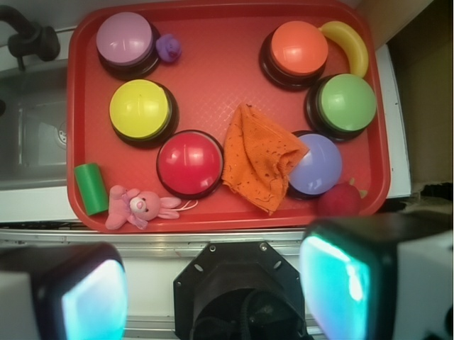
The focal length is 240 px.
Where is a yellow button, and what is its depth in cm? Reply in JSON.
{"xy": [140, 109], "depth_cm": 27.0}
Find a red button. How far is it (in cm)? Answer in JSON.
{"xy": [189, 163], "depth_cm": 26.6}
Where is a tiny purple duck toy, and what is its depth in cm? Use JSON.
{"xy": [168, 48], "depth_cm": 28.1}
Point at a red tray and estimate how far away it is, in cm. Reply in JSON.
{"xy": [213, 71], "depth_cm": 30.8}
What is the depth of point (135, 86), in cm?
27.1
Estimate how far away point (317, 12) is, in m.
0.30
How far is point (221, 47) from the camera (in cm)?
31.0
